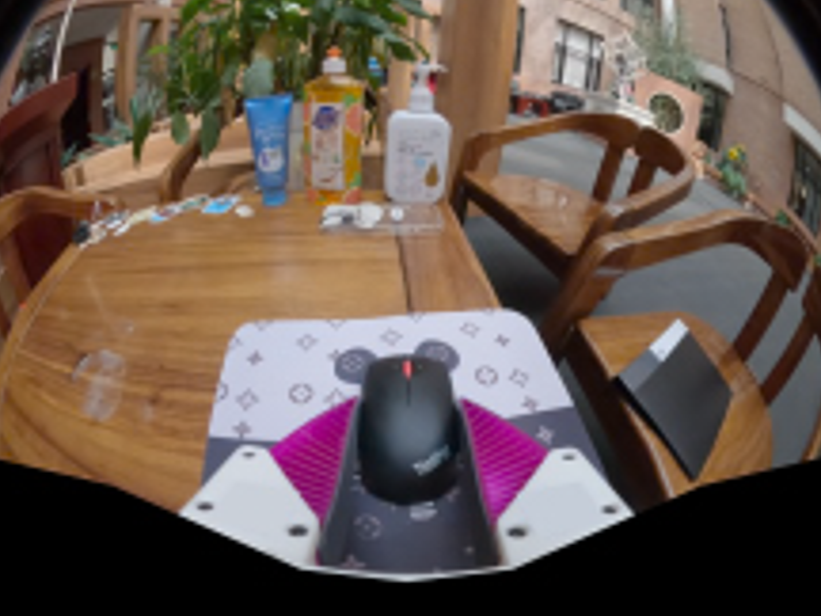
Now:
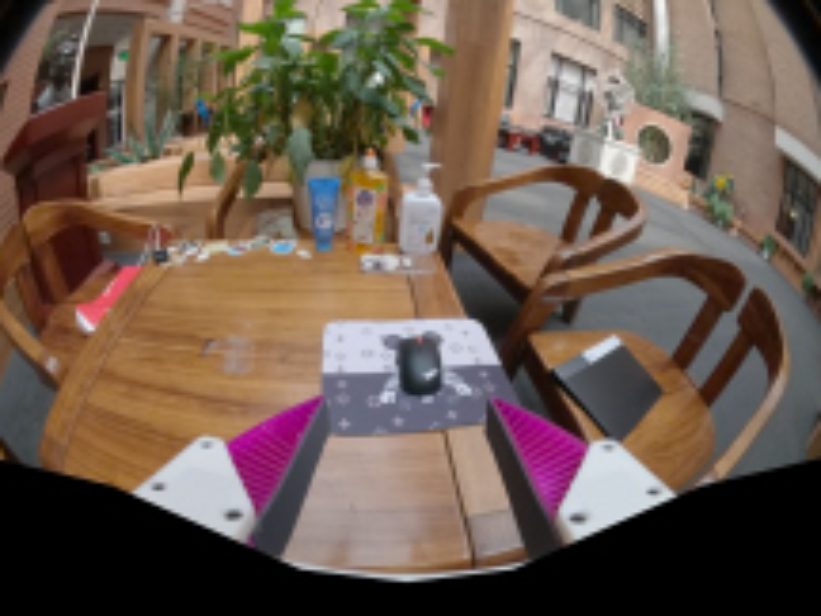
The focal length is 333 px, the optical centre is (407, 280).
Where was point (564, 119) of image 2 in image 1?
[573, 85]
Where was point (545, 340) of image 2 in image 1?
[600, 328]
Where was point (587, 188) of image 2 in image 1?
[620, 139]
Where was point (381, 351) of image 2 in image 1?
[331, 388]
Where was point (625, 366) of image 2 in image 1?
[695, 363]
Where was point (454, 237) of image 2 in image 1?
[466, 194]
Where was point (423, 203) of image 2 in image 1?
[421, 121]
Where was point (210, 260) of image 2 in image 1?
[130, 232]
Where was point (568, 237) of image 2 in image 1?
[600, 196]
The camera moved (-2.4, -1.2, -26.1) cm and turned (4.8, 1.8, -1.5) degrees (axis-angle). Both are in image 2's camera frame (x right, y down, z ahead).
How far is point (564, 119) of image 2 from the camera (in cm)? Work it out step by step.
Match in image 1: (573, 85)
Lens distortion: too large to triangulate
Depth by eye ≈ 631.1 cm
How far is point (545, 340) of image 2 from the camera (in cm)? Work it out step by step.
Match in image 1: (600, 328)
Lens distortion: too large to triangulate
Depth by eye ≈ 77.5 cm
